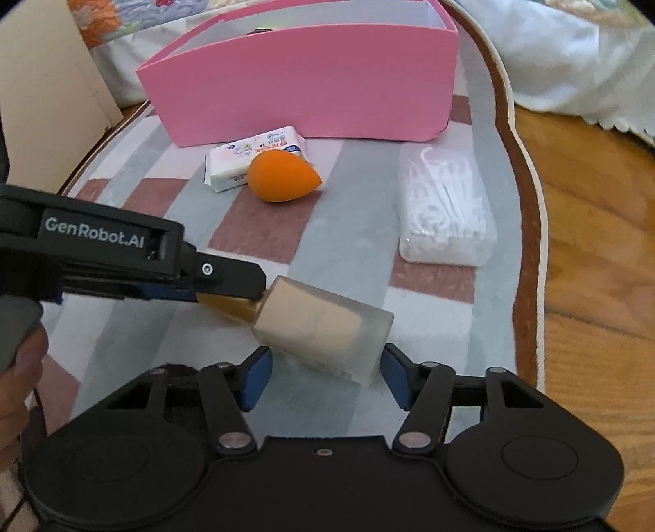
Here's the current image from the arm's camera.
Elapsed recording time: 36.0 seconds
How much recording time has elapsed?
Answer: The elapsed recording time is 36.0 seconds.
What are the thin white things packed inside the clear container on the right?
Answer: They look like dental floss picks
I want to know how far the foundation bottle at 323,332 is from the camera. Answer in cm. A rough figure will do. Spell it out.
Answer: twelve centimetres
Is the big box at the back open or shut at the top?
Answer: It is open at the top.
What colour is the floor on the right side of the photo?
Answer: Orange-brown
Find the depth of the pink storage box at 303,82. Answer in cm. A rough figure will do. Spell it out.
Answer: twenty centimetres
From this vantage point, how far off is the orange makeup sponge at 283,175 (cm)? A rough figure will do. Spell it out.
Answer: twenty centimetres
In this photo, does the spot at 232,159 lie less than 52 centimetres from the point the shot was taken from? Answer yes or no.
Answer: yes
